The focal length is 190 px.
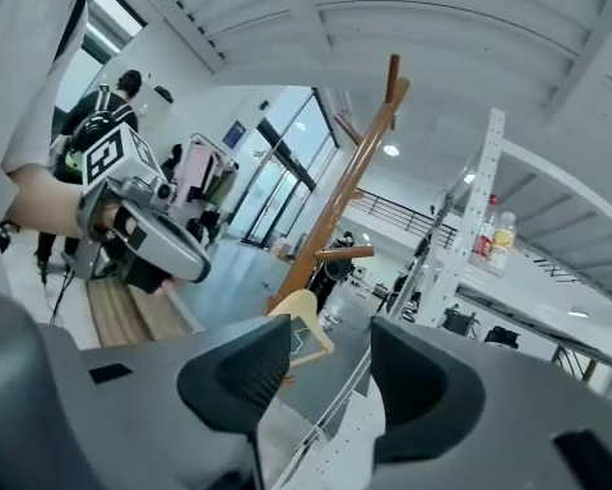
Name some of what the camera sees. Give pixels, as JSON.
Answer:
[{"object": "hanger", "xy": [304, 317]}]

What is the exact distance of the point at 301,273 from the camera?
0.983ft

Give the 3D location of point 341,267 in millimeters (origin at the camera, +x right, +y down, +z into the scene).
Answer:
(422, 277, 2328)

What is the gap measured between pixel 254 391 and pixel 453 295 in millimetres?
465

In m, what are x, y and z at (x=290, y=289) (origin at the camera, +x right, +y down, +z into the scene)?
(-0.025, 0.068, 0.301)

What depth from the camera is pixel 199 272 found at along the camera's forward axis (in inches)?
6.84

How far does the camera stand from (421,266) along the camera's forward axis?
2.972ft

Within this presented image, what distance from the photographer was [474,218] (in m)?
0.371

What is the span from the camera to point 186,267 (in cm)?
16.7

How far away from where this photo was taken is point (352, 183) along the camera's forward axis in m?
0.294

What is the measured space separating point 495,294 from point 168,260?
1.976ft

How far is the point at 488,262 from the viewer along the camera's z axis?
35.7 cm

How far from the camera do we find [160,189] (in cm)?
19.8
